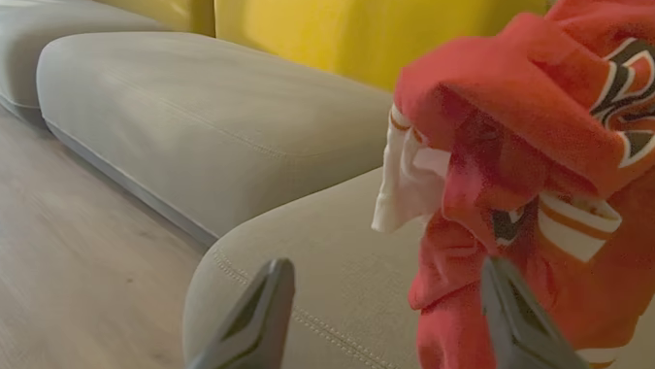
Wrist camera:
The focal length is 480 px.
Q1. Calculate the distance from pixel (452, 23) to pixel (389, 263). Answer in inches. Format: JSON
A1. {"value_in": 32.8}

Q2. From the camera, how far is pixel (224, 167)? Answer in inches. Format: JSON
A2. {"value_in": 36.6}

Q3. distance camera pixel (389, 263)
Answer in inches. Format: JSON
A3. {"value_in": 19.6}

